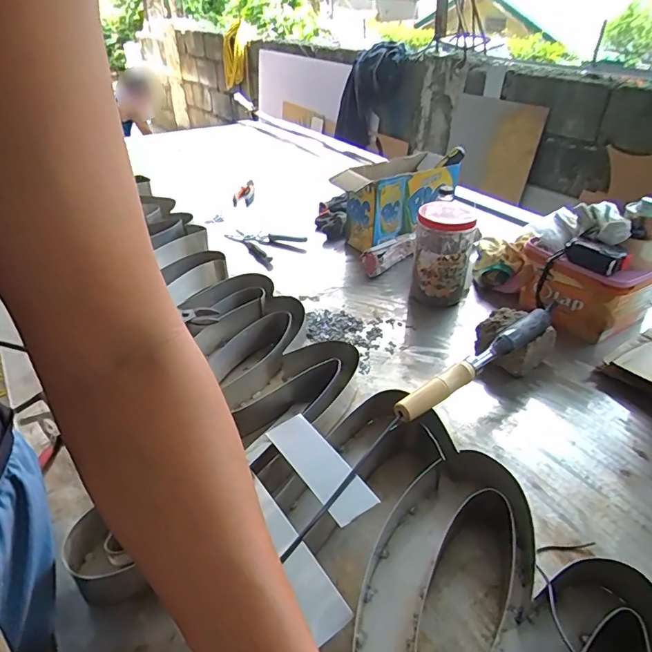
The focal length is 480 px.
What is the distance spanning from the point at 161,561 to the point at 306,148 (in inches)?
73.97

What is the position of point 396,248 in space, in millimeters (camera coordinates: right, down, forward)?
(152, -167, 1047)

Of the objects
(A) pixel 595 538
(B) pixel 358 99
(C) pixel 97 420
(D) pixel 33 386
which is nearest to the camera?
(C) pixel 97 420

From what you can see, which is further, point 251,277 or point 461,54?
point 461,54

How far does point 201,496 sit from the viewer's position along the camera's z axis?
0.27 m

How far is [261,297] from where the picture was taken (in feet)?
2.74

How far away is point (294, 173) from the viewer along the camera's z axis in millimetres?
2038

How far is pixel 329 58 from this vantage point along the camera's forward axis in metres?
2.57

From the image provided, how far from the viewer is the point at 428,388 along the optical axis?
2.011 feet

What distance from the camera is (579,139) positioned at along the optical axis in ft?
5.86

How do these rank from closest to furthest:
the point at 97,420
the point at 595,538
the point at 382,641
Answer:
the point at 97,420 → the point at 382,641 → the point at 595,538

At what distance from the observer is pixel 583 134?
1.75 meters

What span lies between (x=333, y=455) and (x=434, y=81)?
2.03 meters

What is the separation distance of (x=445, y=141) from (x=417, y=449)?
1893 millimetres

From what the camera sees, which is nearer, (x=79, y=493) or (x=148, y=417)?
(x=148, y=417)

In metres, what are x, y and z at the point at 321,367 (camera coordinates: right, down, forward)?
(-0.007, 0.060, 0.700)

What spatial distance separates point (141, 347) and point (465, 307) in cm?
81.9

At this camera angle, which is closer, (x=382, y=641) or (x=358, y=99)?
(x=382, y=641)

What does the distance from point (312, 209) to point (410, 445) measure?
5.001ft

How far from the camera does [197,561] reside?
10.55 inches

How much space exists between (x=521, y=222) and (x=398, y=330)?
0.58 m

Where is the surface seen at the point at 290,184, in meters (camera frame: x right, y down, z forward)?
(-0.153, -0.610, 2.070)

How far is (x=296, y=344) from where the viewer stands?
77.9cm
